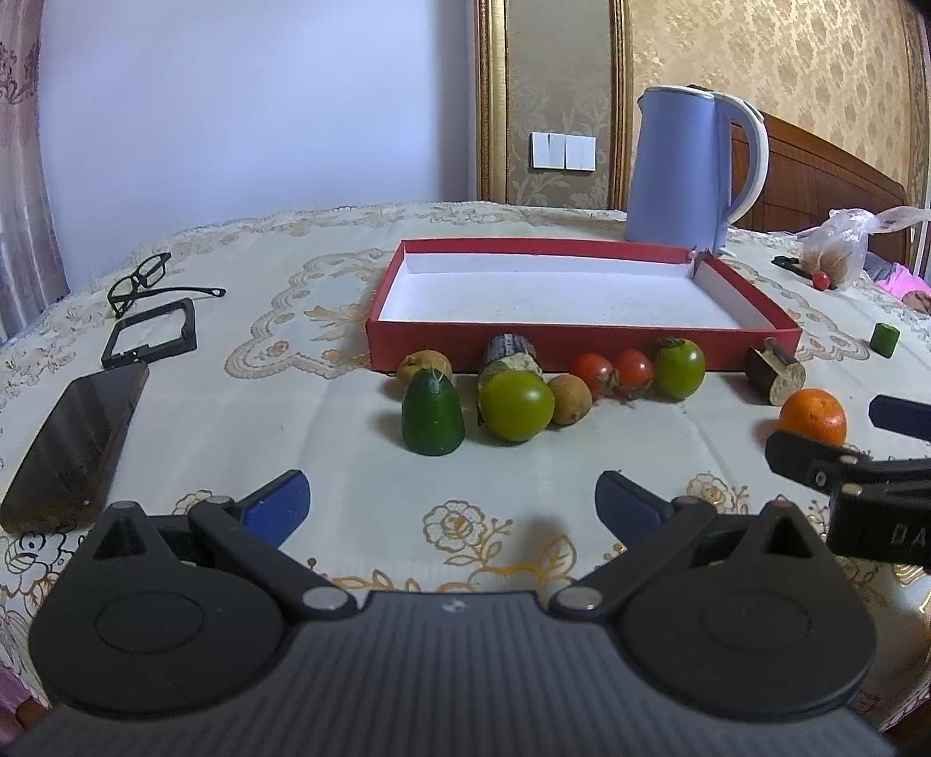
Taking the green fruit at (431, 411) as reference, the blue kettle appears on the right side in the photo.
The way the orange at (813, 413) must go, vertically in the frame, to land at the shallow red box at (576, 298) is up.
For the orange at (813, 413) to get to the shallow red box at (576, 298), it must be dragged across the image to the left.
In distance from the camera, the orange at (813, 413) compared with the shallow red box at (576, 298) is closer.
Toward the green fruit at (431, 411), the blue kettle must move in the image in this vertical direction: down.
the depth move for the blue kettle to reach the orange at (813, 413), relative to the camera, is closer
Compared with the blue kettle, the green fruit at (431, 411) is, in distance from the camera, closer.
